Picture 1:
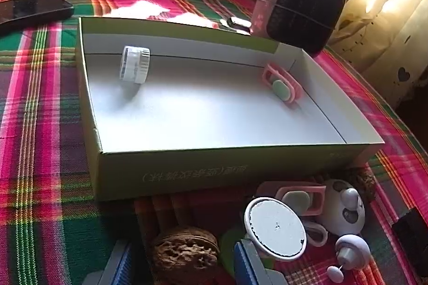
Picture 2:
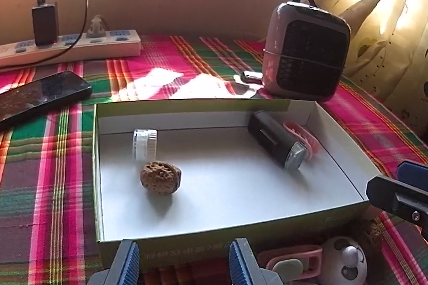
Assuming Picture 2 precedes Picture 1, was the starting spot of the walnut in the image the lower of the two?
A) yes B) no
B)
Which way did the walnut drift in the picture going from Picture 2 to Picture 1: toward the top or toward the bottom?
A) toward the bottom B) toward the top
A)
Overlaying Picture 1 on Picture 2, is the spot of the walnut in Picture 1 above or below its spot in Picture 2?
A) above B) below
B)
